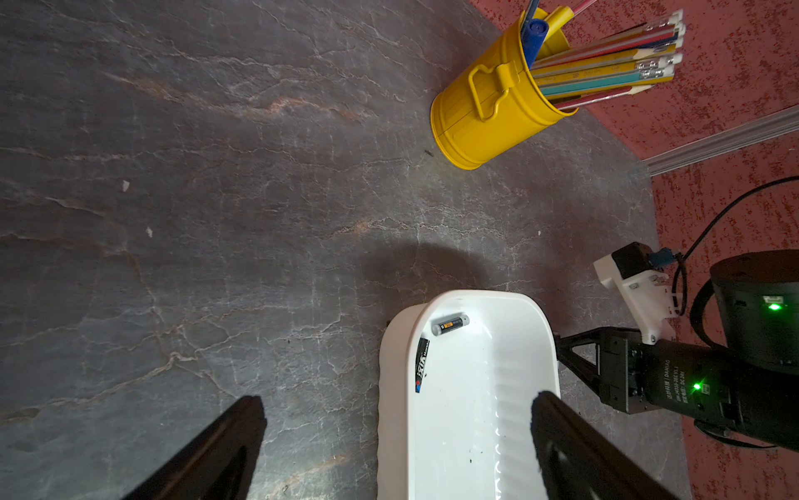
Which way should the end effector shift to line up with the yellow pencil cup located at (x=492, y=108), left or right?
Right.
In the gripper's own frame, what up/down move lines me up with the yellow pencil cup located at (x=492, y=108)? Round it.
Up by 0.08m.
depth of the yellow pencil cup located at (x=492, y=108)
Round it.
Around 0.25m.
